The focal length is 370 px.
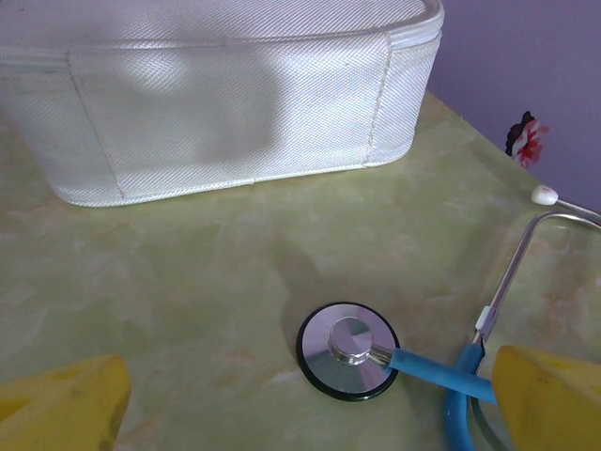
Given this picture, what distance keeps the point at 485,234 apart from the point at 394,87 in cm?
10.1

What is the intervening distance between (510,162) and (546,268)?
98 mm

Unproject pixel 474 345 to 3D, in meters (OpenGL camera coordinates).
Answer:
(0.076, -0.053, -0.161)

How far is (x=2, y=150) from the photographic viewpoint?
252 mm

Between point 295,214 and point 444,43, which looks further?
point 444,43

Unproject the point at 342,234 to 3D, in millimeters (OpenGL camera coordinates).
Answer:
(23, -5, -212)

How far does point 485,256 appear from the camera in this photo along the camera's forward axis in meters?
0.204

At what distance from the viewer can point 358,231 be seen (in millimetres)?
214

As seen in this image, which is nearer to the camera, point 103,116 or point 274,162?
point 103,116

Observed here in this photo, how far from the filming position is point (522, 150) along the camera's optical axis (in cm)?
32.2

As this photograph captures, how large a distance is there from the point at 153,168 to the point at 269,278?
0.276 ft

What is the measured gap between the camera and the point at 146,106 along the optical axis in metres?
0.168

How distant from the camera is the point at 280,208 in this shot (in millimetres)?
224

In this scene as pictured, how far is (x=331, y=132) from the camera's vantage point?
215 millimetres

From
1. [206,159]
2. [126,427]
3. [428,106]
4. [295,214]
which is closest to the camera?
[126,427]

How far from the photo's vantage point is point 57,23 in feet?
0.559

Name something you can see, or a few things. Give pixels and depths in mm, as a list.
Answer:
- stethoscope (349, 349): 154 mm
- white case (224, 104): 180 mm

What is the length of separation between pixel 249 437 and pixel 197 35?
0.578 feet
